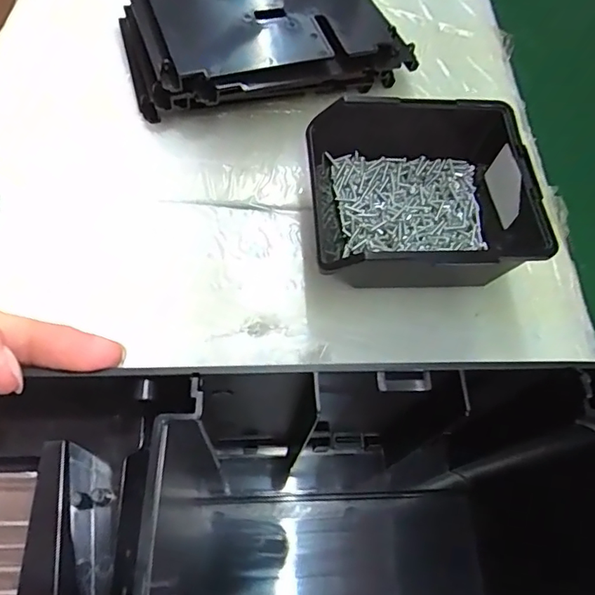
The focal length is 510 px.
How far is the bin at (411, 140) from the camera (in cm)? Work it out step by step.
Endpoints: (311, 191), (541, 192)
Actual size ≈ 14.7 cm
Apparent size = √((541 − 311)² + (192 − 191)²) = 230 px
Distance from the camera = focal length × actual size / apparent size = 510 × 14.7 / 230 = 32.6 cm
